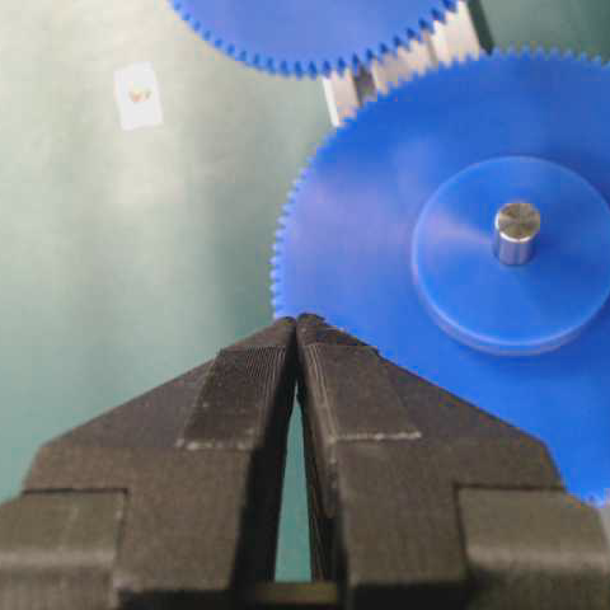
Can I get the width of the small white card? 2.0 centimeters
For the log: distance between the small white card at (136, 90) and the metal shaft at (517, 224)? 20.2 centimeters
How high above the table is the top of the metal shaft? 8.1 centimeters
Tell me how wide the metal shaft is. 1.1 centimeters
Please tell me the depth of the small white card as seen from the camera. 35.7 centimeters
